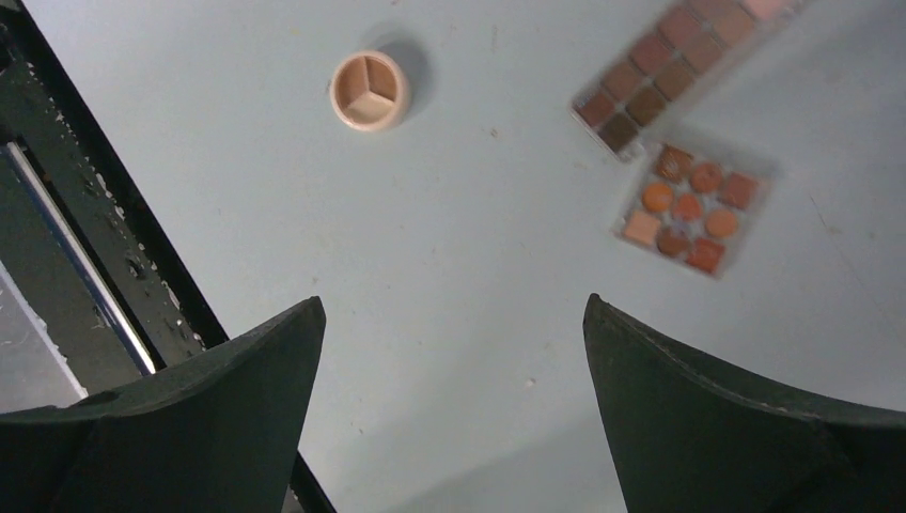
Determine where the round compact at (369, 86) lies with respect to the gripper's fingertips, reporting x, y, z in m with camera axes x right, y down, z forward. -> (-0.054, -0.124, 0.140)
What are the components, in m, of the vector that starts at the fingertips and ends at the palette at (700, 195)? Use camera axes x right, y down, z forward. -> (0.150, -0.054, 0.130)
